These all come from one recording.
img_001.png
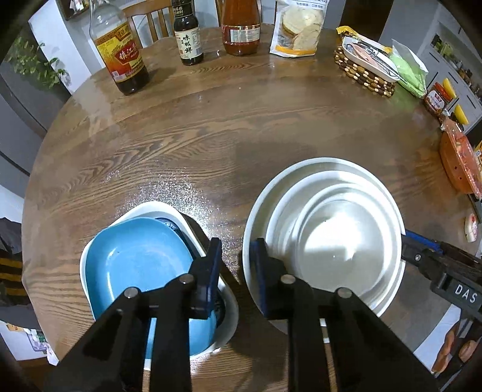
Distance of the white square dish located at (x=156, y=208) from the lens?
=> 15.1 cm
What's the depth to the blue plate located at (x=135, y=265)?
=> 14.7 cm
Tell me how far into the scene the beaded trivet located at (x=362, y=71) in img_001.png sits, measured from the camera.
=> 24.1 cm
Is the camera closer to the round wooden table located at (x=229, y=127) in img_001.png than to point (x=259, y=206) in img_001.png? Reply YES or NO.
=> NO
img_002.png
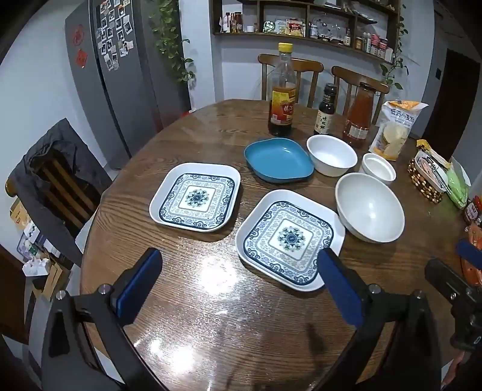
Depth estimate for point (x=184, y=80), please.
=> 109.8 cm
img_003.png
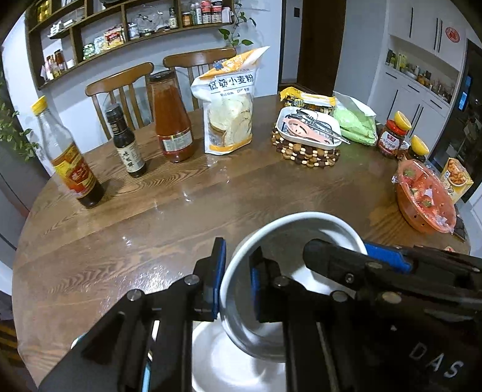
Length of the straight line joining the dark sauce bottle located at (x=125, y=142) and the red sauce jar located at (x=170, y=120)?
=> 9.2 cm
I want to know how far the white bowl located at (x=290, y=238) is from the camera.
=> 11.0 cm
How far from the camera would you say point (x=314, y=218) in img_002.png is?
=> 28.7 cm
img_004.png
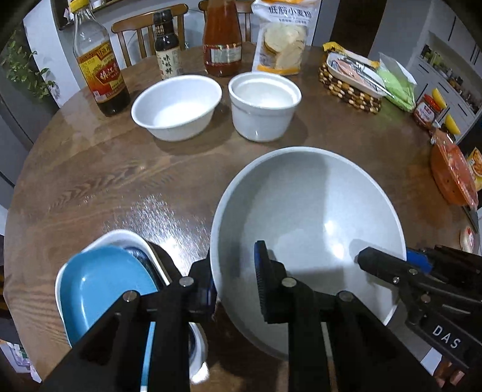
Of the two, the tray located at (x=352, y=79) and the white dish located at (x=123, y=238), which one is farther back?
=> the tray
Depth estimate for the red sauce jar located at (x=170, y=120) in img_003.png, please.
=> 29.9 cm
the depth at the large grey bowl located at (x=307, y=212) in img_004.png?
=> 14.8 cm
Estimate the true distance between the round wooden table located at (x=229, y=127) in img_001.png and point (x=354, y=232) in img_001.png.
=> 17.8 cm
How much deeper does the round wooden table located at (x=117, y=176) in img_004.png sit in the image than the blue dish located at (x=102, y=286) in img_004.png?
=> 7.0 cm
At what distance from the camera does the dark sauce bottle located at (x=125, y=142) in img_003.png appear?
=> 28.7 cm
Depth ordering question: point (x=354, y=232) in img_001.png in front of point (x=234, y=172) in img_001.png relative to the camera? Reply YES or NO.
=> YES
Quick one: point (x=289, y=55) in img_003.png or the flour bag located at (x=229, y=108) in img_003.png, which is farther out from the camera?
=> point (x=289, y=55) in img_003.png
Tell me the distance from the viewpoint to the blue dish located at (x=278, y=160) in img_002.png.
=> 38.3 cm
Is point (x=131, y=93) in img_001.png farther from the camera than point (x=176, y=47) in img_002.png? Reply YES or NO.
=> NO
